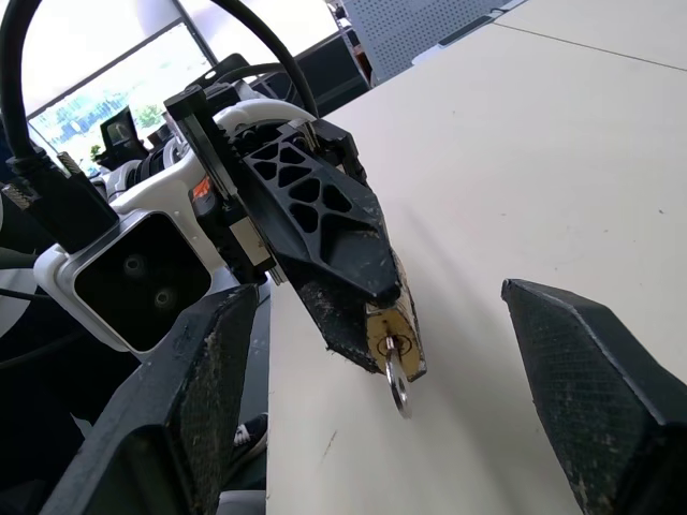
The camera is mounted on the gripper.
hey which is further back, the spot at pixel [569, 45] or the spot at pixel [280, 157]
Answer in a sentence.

That's the spot at pixel [569, 45].

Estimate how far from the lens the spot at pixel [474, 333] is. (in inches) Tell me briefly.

Estimated at 9.4 inches.

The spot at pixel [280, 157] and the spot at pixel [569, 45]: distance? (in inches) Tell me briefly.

Roughly 17.5 inches.

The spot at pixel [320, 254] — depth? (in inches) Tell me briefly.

Estimated at 3.6 inches.

